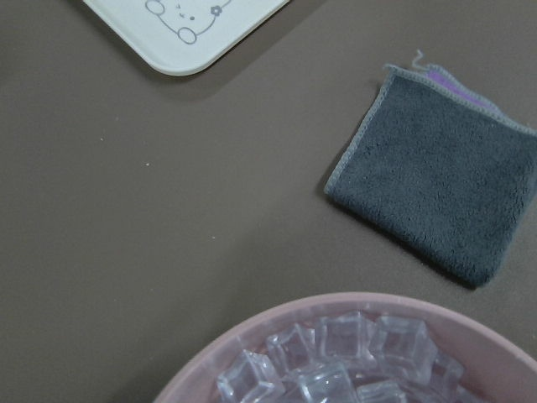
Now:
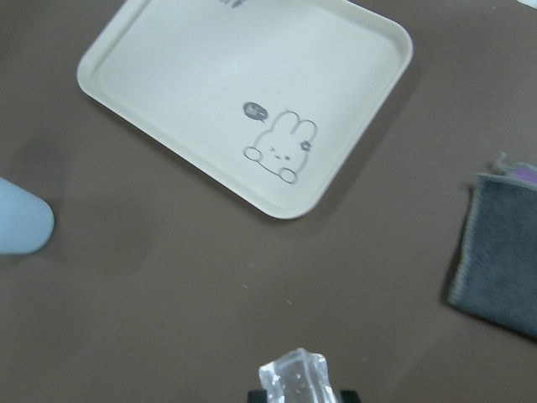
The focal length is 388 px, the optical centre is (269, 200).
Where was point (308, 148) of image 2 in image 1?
[218, 13]
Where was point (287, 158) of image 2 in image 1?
[192, 18]
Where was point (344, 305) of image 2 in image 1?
[209, 177]
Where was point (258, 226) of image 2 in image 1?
[137, 80]
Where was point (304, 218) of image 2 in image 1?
[193, 82]
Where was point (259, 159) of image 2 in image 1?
[160, 14]
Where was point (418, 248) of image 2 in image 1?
[307, 133]
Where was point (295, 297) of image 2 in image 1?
[157, 160]
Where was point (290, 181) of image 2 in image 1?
[188, 42]
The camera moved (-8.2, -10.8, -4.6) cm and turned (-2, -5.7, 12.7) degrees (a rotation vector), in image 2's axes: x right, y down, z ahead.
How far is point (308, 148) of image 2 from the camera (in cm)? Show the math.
Same point in image 1: (218, 13)
Lens distortion: small
With the camera's turn undone = (218, 13) rotated by (2, 5.7, -12.7) degrees = (215, 10)
Disparity in y = 10 - 148 = -138 px
Pixels from centre = 10 - 200 = -190 px
Depth = (focal length * move down - pixels from centre * move ahead) / disparity = (388 * (-10.8) - (-190) * (-4.6)) / (-138) = (-4190.4 - 874) / (-138) = -5064.4 / (-138) = 36.7 cm
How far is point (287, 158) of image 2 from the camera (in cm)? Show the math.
Same point in image 1: (192, 18)
Lens distortion: small
With the camera's turn undone = (192, 18) rotated by (2, 5.7, -12.7) degrees = (191, 22)
Disparity in y = 22 - 158 = -136 px
Pixels from centre = 22 - 200 = -178 px
Depth = (focal length * move down - pixels from centre * move ahead) / disparity = (388 * (-10.8) - (-178) * (-4.6)) / (-136) = (-4190.4 - 818.8) / (-136) = -5009.2 / (-136) = 36.8 cm
